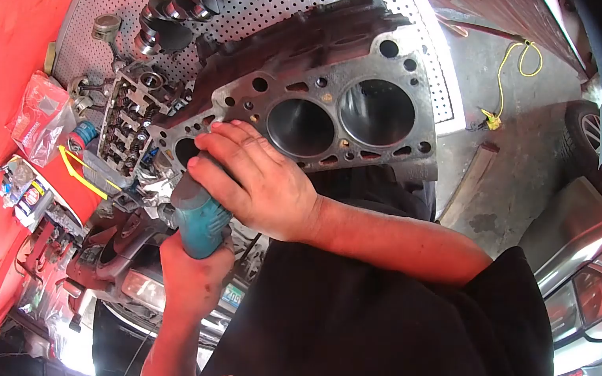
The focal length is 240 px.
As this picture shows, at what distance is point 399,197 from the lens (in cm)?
42.2

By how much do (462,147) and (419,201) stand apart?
97.3cm

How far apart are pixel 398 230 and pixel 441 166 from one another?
117.4 cm

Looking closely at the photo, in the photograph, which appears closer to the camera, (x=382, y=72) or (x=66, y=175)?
(x=382, y=72)

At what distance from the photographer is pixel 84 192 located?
768 mm

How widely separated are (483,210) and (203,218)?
1.778 m

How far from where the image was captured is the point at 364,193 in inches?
16.80

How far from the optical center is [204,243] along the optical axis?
8.13 inches

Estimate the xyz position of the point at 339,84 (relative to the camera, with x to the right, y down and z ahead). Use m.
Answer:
(0.037, -0.094, 0.204)

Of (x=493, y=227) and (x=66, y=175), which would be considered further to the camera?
(x=493, y=227)

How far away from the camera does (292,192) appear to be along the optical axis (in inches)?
9.27

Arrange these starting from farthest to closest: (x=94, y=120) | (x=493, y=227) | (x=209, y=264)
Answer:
(x=493, y=227), (x=94, y=120), (x=209, y=264)

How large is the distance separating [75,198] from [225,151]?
1039 mm

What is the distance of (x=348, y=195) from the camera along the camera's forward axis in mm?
428

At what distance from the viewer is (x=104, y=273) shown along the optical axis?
1442 mm

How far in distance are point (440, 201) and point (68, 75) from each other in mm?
1967

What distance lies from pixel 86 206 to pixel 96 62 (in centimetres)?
73.5

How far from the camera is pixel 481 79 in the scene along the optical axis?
0.797m

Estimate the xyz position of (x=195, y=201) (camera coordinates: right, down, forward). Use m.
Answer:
(-0.083, 0.009, 0.179)

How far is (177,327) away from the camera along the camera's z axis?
0.194 metres

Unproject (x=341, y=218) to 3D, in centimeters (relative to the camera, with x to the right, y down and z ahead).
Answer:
(4.4, 3.2, 25.9)

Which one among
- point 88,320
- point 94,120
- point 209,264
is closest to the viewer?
point 209,264

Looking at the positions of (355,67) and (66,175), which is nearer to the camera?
(355,67)
